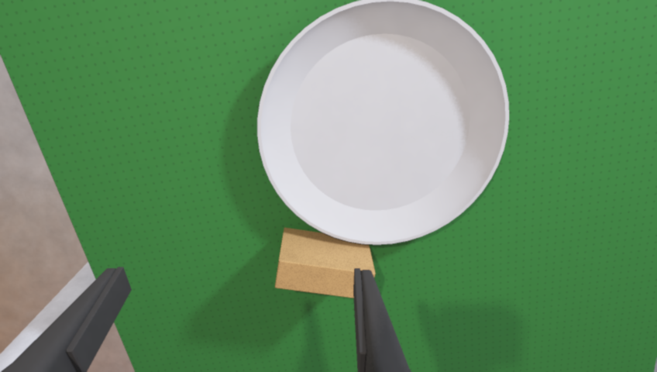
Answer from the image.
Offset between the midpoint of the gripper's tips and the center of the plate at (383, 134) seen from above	9.0 cm
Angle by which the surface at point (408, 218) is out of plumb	55°
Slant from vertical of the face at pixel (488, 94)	53°
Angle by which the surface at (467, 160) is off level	32°
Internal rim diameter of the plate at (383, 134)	22.7 cm
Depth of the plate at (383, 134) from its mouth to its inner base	2.0 cm
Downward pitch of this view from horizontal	68°
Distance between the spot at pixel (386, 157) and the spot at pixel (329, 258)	11.5 cm
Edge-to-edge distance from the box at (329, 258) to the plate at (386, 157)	0.7 cm
